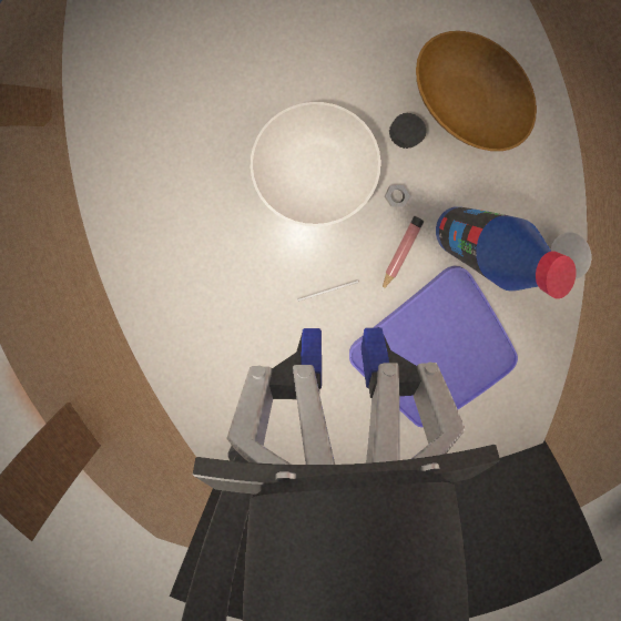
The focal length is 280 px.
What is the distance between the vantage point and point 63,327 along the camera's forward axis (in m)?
1.630

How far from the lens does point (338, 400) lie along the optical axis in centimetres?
44.4

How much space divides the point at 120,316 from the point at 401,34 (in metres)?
0.624

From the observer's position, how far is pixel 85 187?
343mm

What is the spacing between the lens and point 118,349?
5.272 ft

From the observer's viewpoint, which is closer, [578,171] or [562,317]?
[578,171]

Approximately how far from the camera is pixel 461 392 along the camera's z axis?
409 mm

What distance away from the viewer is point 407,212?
318 mm

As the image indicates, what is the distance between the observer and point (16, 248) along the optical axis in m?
1.414

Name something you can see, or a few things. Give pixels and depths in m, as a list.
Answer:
- bowl (315, 164): 0.305 m
- bottle (505, 251): 0.175 m
- marker (403, 251): 0.324 m
- cap (407, 130): 0.255 m
- tray (448, 337): 0.374 m
- nut (403, 192): 0.300 m

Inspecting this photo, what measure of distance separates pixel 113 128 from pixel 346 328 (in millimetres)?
484

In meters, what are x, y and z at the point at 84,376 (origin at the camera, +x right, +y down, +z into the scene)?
(-1.914, 0.560, 1.809)

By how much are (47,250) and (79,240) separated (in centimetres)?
45.9

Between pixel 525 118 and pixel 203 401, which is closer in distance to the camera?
pixel 525 118

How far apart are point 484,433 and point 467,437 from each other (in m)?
0.037

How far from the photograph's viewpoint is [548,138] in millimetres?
239

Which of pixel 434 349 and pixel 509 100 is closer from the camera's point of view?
pixel 509 100

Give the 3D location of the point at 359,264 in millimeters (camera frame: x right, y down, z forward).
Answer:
(63, -59, 352)
